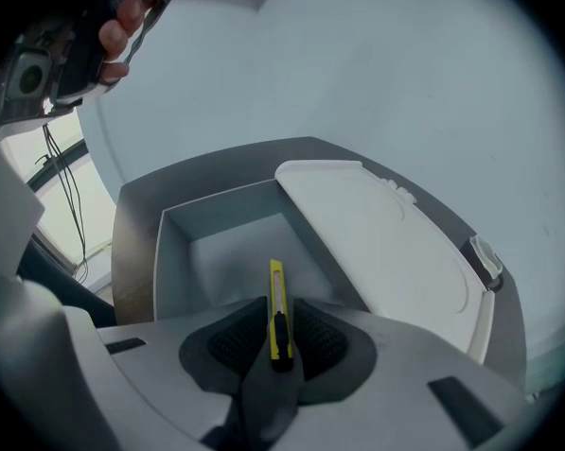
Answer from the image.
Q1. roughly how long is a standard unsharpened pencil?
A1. About 19 cm, or 7.5 inches.

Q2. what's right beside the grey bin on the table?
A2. A white lid-like panel lies just to the right of the bin.

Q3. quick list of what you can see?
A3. A yellow and black box cutter, a grey open bin, a white panel, a table, some dark cables, a small white item at the table edge, and part of a hand holding a device.

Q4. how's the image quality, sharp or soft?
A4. A bit soft and hazy, dark corners

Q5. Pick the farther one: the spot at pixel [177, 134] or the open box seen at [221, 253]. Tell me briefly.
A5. The spot at pixel [177, 134] is the more distant one.

